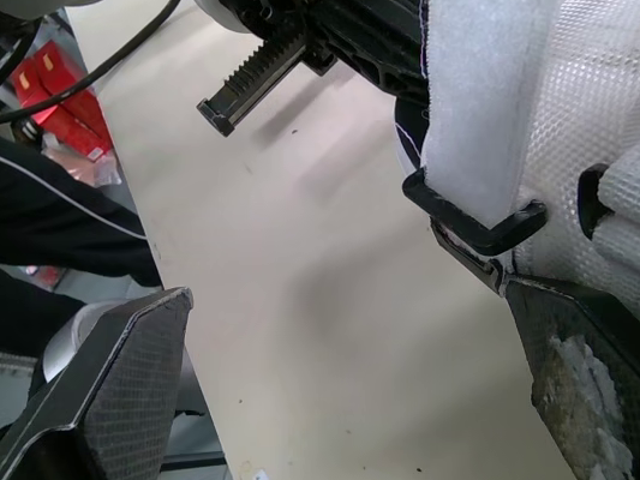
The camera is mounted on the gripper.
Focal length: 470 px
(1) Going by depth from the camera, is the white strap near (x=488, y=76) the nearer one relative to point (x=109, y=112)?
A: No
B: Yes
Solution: B
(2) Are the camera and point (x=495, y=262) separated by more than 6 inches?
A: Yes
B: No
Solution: B
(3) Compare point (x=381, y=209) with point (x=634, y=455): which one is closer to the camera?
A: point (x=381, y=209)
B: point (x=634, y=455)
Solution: B
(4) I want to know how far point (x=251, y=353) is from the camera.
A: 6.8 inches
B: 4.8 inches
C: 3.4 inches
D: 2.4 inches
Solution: A
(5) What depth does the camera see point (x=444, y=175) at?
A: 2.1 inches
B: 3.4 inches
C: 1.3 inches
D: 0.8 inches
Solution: B
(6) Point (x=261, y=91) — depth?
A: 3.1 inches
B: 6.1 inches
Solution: B
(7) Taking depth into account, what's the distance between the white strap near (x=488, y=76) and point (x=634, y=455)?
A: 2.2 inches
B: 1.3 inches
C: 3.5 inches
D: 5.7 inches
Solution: A
